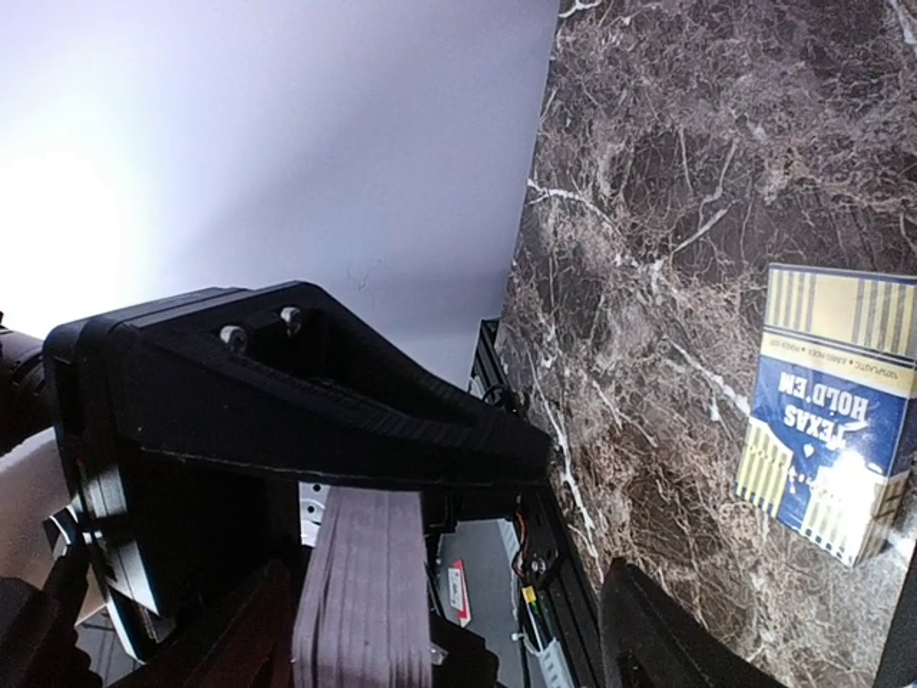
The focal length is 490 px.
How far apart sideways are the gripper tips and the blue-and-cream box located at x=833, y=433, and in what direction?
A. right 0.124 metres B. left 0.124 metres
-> A
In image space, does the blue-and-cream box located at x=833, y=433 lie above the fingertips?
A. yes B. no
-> A
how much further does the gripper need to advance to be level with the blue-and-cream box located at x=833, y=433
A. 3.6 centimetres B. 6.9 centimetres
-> A
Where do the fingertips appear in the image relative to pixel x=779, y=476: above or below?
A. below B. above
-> A
